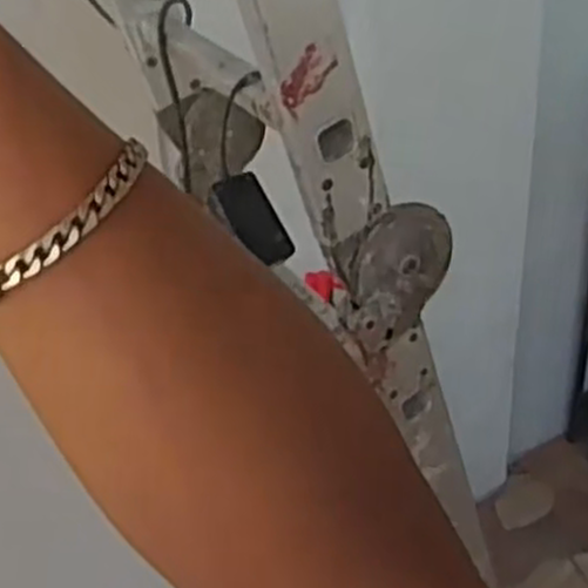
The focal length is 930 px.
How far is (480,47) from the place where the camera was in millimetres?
1509

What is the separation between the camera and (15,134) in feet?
0.788

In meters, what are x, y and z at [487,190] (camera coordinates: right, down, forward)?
(0.347, -0.186, 1.631)

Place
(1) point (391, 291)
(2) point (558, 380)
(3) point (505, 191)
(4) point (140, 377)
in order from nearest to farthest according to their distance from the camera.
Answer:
(4) point (140, 377), (1) point (391, 291), (3) point (505, 191), (2) point (558, 380)

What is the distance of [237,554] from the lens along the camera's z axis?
0.842ft

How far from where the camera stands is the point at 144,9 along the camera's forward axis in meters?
0.882

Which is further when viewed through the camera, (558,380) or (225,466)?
(558,380)

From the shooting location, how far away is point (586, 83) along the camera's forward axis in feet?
6.071

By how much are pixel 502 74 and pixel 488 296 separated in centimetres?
41.0

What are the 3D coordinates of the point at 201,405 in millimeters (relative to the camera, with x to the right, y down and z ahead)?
(-24, 29, 251)

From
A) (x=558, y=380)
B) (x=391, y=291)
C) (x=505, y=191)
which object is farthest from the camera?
(x=558, y=380)

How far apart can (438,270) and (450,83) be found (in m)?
0.835

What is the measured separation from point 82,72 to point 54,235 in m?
1.012

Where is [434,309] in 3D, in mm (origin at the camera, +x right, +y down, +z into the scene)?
(258, 26, 1688)

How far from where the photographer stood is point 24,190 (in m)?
0.243

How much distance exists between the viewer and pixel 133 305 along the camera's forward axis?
0.247 m

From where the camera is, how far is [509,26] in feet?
4.945

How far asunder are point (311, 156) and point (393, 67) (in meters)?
0.881

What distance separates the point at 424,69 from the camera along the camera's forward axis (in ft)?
4.914

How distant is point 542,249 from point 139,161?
1.842 metres

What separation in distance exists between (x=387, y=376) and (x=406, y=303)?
0.068 m

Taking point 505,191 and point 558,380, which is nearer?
point 505,191

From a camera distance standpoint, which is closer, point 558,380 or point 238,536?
point 238,536
